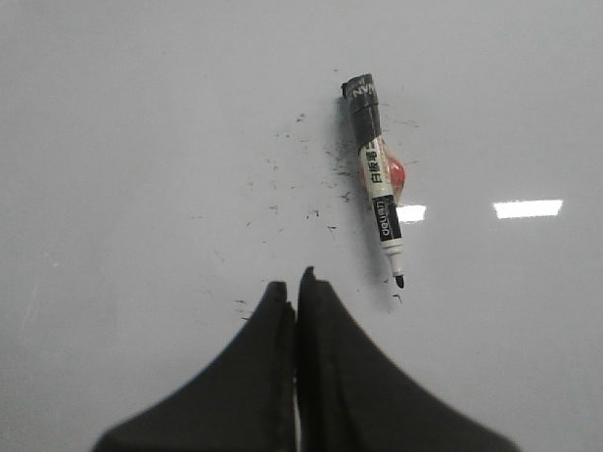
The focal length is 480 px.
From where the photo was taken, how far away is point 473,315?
31.4 centimetres

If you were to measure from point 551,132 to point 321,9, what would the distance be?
0.580 feet

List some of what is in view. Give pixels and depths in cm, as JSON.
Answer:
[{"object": "whiteboard", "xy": [115, 139], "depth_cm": 34.8}, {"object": "uncapped marker pen", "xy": [377, 182], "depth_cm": 29.9}]

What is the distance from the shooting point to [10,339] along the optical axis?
349 mm

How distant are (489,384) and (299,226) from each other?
158 mm

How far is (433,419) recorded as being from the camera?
0.217 feet

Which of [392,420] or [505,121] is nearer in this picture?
[392,420]

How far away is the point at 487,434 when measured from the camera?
0.063 meters

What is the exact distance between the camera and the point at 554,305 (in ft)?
1.015

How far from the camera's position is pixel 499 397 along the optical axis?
0.311 m

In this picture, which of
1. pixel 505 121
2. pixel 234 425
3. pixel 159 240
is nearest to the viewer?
pixel 234 425

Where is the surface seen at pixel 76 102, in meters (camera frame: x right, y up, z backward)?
(-0.166, 0.092, -0.354)

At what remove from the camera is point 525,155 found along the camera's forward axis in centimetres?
31.6

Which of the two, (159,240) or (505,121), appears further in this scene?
(159,240)

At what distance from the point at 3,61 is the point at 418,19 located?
0.311 m

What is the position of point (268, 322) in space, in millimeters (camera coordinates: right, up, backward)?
(-7, -20, -101)

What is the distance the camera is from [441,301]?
0.316m

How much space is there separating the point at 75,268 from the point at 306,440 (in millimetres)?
295
